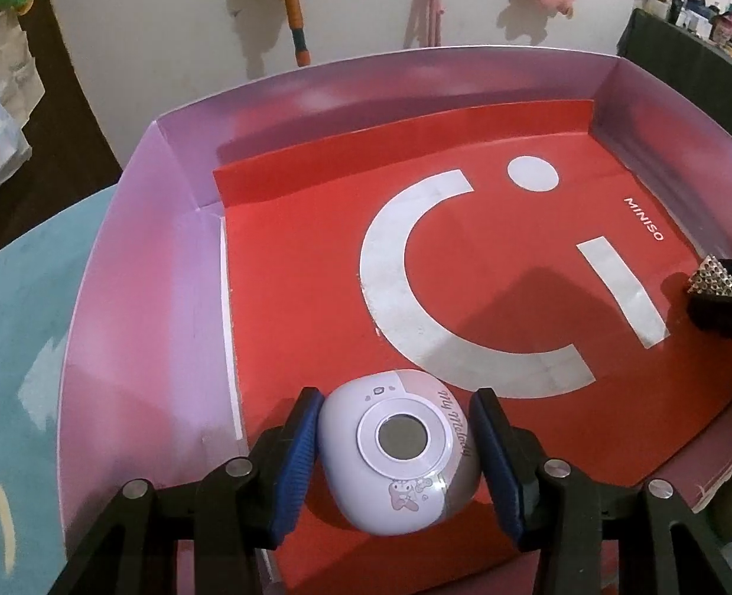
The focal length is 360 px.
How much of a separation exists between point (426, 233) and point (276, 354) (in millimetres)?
91

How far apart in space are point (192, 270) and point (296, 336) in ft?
0.203

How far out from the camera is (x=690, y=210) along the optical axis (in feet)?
0.546

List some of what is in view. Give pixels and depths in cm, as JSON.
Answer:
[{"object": "red-lined pink cardboard tray", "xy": [121, 282], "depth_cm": 10.6}]

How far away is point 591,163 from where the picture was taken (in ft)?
0.639

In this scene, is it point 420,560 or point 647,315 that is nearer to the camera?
point 420,560

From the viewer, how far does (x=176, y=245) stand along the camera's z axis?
5.96 inches

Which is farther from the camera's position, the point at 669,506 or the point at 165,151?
the point at 165,151

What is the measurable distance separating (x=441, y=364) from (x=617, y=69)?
0.823ft

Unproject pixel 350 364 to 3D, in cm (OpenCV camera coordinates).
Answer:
(-0.6, 2.6, 14.1)

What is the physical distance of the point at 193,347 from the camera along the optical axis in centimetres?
13.9

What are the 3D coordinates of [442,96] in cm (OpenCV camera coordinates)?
(4.3, -11.8, 18.7)

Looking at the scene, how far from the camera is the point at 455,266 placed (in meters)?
0.163

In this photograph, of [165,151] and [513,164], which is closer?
[165,151]

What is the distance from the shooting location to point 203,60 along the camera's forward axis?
81.0cm

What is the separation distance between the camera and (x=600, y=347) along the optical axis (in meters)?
0.131

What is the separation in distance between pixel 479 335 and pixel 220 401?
4.27 inches

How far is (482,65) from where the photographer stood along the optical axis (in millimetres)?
176
